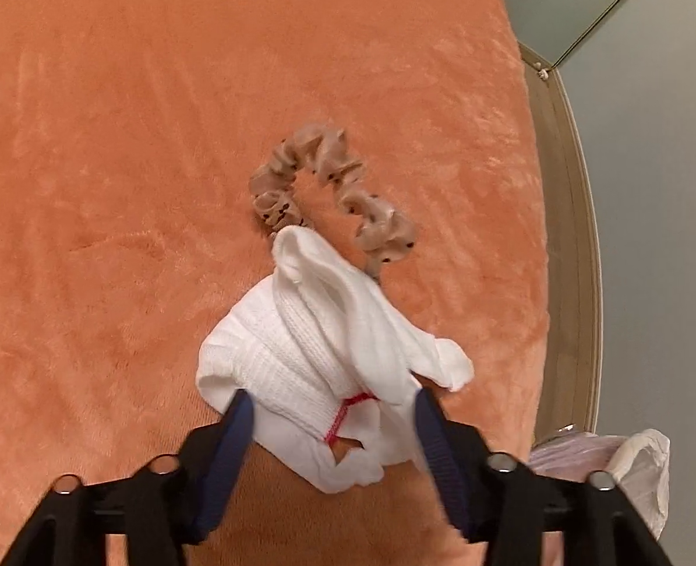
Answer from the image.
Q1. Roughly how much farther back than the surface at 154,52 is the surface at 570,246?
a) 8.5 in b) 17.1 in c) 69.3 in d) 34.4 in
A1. d)

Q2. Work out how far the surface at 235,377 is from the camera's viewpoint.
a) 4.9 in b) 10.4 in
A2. a)

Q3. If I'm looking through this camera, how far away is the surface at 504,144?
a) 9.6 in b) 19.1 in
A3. a)

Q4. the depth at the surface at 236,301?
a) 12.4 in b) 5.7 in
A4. b)

